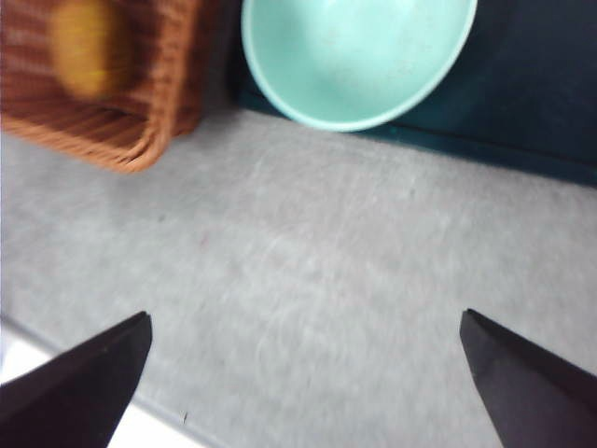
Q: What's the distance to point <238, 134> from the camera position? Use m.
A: Roughly 0.303 m.
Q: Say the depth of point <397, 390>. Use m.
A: Roughly 0.267 m.
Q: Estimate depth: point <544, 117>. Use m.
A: Roughly 0.224 m.
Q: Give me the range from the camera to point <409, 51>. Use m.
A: Roughly 0.245 m.
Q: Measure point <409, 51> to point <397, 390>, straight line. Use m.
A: Roughly 0.207 m.
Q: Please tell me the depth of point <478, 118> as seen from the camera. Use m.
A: Roughly 0.236 m.
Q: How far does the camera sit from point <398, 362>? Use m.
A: Roughly 0.266 m.
